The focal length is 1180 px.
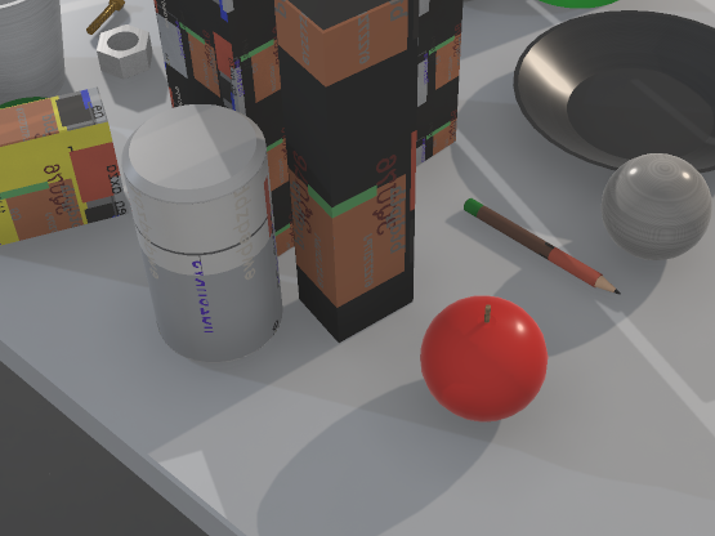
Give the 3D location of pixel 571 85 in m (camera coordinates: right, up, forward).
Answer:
(0.133, 0.114, 0.735)

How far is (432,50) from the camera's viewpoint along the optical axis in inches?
25.23

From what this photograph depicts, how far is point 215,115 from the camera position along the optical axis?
54.4cm

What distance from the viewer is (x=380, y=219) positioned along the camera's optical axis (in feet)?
1.84

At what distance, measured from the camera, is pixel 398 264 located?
0.59m

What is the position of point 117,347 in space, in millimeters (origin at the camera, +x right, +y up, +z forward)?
(-124, -41, 609)

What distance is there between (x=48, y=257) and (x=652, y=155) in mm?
333

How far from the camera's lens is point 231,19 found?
522 millimetres

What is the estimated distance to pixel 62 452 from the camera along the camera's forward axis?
152.2 cm

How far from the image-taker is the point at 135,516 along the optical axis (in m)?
1.46

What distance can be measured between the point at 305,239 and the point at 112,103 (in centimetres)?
22.7

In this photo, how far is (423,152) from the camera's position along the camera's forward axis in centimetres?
69.2

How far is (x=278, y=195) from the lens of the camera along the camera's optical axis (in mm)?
618

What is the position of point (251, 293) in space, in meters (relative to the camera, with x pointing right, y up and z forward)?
(-0.051, -0.012, 0.569)
